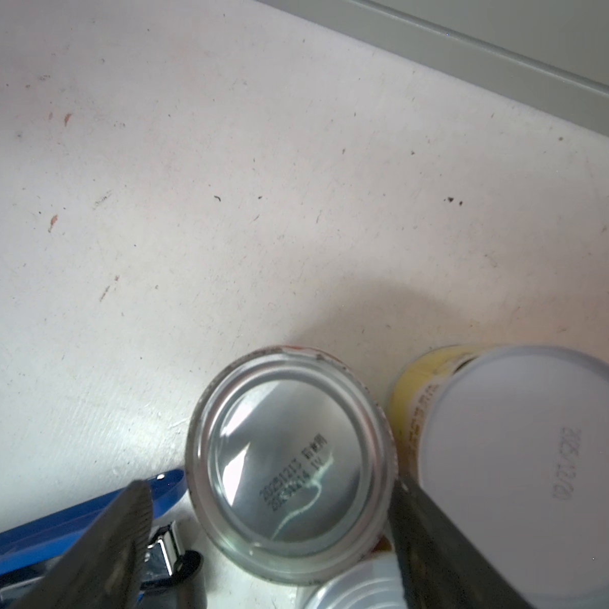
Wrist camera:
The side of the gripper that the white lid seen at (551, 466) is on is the right.
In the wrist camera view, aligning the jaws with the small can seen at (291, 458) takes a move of 0.008 meters to the right and 0.000 meters up.
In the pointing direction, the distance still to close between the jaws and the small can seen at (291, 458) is 0.013 meters.
